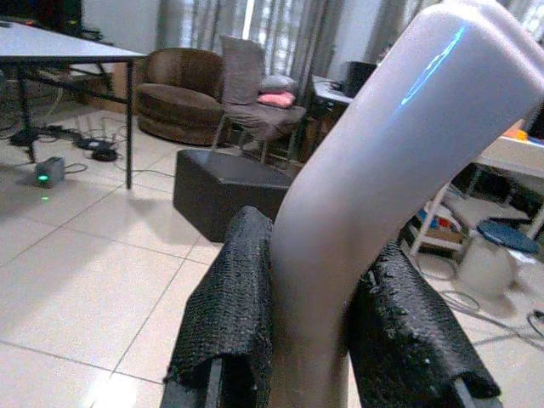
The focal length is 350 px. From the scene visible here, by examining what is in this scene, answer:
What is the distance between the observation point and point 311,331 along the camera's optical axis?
2.85 inches

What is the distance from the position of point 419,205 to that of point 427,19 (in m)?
0.04

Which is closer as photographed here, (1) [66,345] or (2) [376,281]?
(2) [376,281]

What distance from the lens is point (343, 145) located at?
0.07 m

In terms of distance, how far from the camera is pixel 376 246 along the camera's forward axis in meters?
0.07

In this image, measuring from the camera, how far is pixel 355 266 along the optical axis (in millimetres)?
65

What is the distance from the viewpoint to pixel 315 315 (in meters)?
0.07

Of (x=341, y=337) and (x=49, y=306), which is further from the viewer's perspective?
(x=49, y=306)

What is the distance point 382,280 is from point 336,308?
0.036 ft

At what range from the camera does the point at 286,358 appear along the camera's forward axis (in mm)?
77

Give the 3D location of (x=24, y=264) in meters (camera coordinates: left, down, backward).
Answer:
(0.762, 0.196, -1.052)

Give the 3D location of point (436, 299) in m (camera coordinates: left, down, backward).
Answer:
(-0.032, 0.019, -0.067)

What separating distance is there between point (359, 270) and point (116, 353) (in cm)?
96.6

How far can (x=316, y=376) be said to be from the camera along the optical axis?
0.248 ft

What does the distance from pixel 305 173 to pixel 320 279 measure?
0.074ft

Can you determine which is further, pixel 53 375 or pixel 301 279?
pixel 53 375

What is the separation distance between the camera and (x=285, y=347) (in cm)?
7.6

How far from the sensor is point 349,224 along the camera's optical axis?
6.4 centimetres

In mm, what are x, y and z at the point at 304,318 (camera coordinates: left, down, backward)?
(-7, 24, -72)

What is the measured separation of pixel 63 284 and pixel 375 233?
1166 mm
